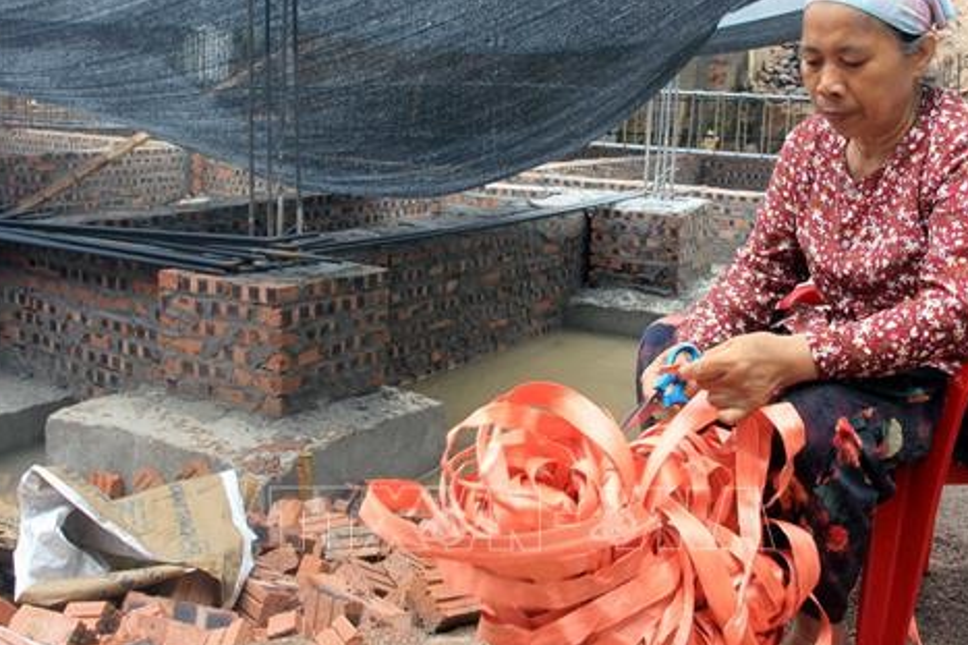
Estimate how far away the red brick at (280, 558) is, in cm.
291.0
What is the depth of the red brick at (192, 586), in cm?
271.5
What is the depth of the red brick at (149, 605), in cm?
258.6
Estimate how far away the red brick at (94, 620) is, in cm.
248.6
